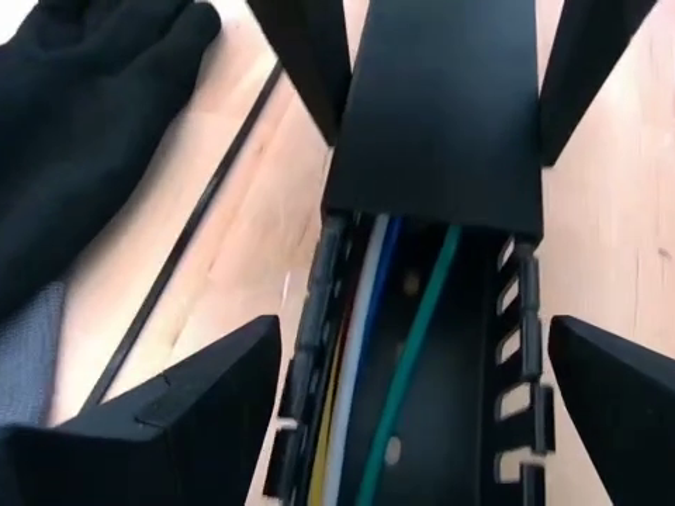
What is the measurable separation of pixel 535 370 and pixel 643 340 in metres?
0.07

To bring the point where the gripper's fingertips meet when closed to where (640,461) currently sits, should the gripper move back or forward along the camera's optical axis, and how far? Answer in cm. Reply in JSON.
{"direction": "back", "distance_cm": 3.7}

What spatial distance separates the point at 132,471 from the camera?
0.05 metres

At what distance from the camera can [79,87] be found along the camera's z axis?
18.5 cm

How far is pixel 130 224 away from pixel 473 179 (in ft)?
0.41

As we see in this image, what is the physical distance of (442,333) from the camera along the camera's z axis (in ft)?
0.43

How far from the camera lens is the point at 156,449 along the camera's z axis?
0.06 metres

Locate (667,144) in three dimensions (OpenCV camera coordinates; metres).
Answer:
(0.132, -0.044, 0.170)

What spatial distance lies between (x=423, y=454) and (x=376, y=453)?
1.3 cm

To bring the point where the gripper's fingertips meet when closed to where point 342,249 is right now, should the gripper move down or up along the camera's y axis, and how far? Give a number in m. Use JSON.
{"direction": "up", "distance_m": 0.021}

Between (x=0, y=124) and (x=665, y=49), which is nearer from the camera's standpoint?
(x=0, y=124)

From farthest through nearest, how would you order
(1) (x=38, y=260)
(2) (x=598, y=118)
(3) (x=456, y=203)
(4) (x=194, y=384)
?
(2) (x=598, y=118), (1) (x=38, y=260), (3) (x=456, y=203), (4) (x=194, y=384)

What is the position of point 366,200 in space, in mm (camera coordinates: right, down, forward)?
(7, -13, 110)

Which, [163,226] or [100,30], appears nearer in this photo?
[163,226]

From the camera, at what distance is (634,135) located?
0.17 m

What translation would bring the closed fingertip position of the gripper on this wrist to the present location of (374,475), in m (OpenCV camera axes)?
(-0.010, 0.038, 0.011)

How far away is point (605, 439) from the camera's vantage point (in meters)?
0.08

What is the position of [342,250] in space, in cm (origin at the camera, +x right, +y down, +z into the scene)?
(0.1, 0.0, 11.0)

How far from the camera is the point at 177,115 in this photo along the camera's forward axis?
0.20 meters

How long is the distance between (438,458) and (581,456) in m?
0.04

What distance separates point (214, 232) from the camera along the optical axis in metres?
0.17

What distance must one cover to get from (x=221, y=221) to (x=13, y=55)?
0.10 metres

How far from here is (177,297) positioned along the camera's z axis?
155 mm

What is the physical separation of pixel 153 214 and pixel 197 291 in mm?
37

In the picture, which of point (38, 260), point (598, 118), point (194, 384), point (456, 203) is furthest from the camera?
point (598, 118)

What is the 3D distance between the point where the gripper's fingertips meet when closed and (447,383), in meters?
0.03
